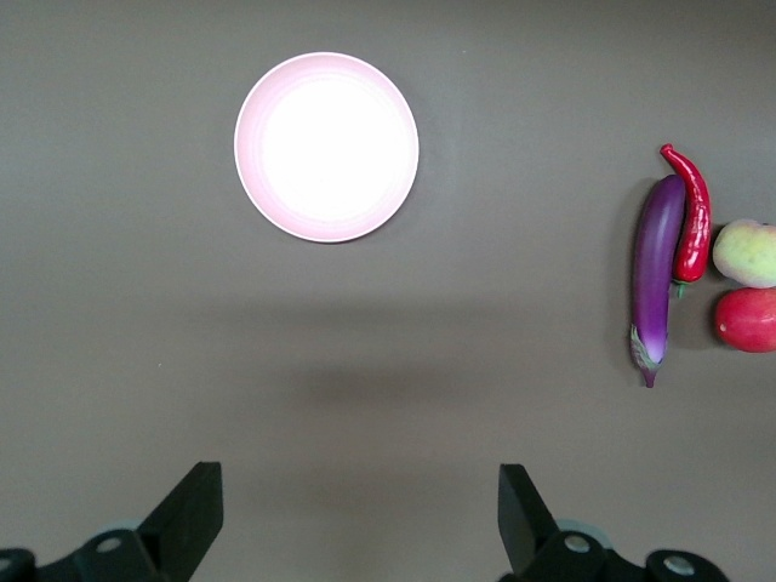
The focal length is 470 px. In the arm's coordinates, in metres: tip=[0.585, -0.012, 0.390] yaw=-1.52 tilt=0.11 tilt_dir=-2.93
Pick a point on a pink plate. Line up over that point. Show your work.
Pink plate: at (327, 132)
Where the gripper would land: (377, 285)
Error right in the image ≈ -0.049 m
Error up in the image ≈ 0.172 m
Image right, in the arm's axes = (cos(yaw), sin(yaw)) = (cos(-1.52), sin(-1.52)) = (0.051, -0.999)
Image up, in the arm's axes = (-sin(yaw), cos(yaw)) = (0.999, 0.051)
Move = error right · image right + error up · image up = -0.049 · (0.051, -0.999) + 0.172 · (0.999, 0.051) = (0.169, 0.058) m
Goal = tip + move = (0.585, -0.012) + (0.169, 0.058) = (0.754, 0.046) m
Length of the move = √(0.169² + 0.058²) = 0.179 m
Lined up already (within 0.02 m)? 0.179 ≥ 0.02, so no
